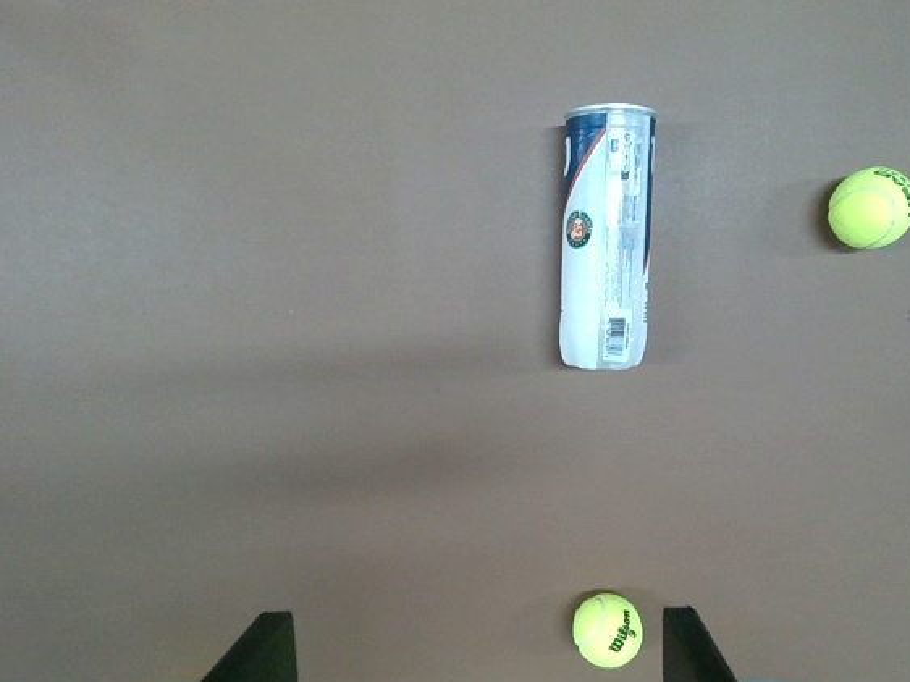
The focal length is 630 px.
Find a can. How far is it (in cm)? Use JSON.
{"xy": [608, 144], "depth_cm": 48.7}
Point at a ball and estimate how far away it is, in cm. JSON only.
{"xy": [875, 202], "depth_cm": 50.9}
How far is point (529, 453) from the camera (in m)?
0.613
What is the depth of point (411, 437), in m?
0.610
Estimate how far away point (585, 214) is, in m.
0.503
